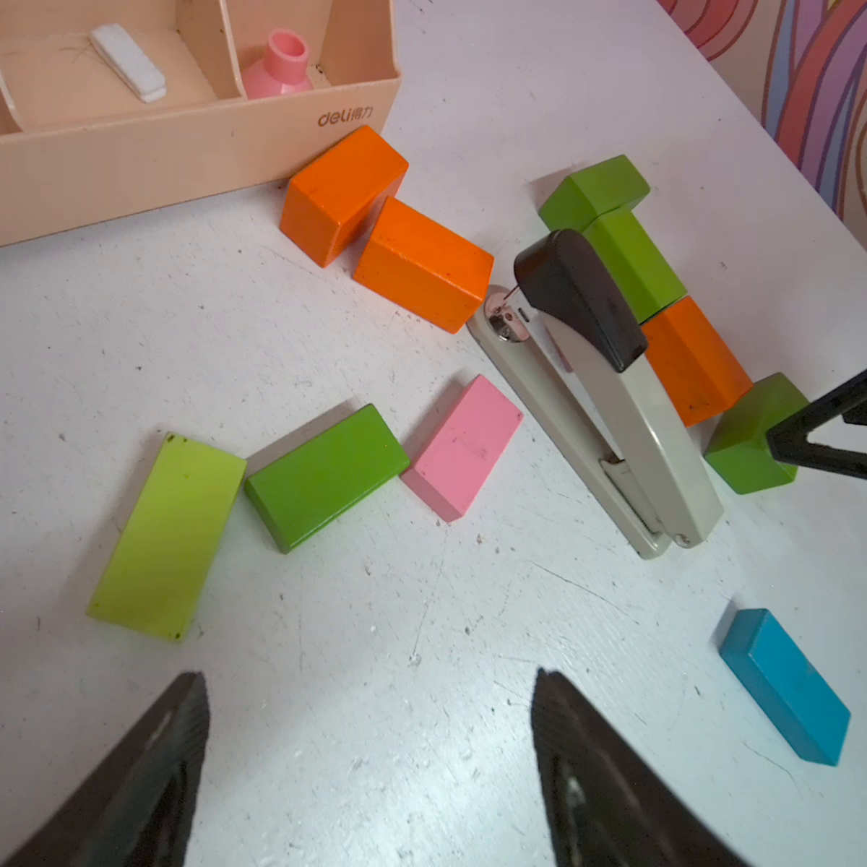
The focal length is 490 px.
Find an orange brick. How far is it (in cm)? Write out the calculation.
Location: (337, 191)
Edges: (293, 241), (386, 143)
Span in pixels = sqrt((386 - 293)^2 + (241 - 143)^2) = 135 px
Real span ≈ 6.4 cm
Depth = focal length * real span / span in pixels = 490 * 6.4 / 135 = 23.2 cm
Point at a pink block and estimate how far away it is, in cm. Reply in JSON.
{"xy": [448, 474], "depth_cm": 20.1}
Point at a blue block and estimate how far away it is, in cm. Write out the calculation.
Location: (761, 654)
Edges: (762, 708), (813, 667)
Span in pixels = sqrt((813 - 762)^2 + (708 - 667)^2) = 65 px
Real span ≈ 3.1 cm
Depth = focal length * real span / span in pixels = 490 * 3.1 / 65 = 23.4 cm
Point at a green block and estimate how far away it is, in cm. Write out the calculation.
Location: (337, 467)
Edges: (262, 518), (391, 433)
Span in pixels = sqrt((391 - 262)^2 + (518 - 433)^2) = 154 px
Real span ≈ 6.0 cm
Depth = focal length * real span / span in pixels = 490 * 6.0 / 154 = 19.1 cm
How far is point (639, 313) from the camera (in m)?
0.274
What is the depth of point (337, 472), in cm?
18.5
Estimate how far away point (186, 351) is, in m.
0.197
